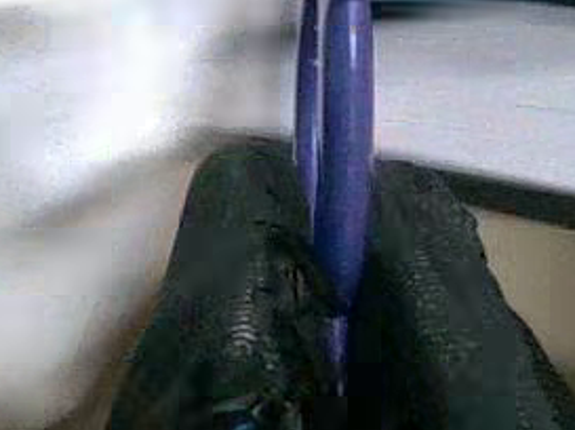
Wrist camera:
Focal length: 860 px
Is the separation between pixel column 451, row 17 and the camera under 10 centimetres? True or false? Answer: false
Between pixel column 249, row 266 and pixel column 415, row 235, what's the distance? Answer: Around 15 millimetres, point to point.
